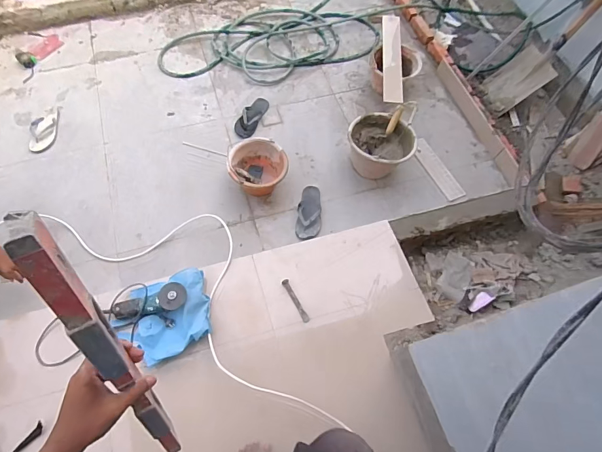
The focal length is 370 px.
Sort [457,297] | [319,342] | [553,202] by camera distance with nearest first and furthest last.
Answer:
[319,342], [457,297], [553,202]

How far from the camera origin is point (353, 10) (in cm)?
217.2

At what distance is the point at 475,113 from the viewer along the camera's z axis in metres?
1.869

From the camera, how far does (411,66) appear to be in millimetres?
1892

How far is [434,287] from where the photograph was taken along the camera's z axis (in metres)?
1.585

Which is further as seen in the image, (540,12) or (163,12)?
(163,12)

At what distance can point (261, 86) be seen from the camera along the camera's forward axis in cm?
189.3

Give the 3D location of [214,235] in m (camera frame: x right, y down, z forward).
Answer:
(-0.352, 0.039, 1.468)

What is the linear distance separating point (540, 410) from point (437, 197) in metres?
1.096

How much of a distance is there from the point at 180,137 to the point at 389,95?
997mm

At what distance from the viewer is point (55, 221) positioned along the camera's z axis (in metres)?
1.397

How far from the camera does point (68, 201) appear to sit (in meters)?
1.511

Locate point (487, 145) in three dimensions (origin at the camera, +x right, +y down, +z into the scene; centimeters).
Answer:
(84.6, -36.9, 180.6)

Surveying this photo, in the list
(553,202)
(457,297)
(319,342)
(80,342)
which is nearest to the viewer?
(80,342)

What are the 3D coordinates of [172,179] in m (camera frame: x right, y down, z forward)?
(-0.587, -0.209, 1.627)

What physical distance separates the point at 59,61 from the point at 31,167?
68.4 centimetres

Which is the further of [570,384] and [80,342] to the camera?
[570,384]

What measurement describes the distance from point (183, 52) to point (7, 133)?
98.1cm

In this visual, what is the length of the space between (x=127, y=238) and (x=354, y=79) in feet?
4.506

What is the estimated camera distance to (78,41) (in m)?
1.954

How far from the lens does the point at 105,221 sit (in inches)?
59.00

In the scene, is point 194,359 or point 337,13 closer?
point 194,359

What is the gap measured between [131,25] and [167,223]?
1.320 meters
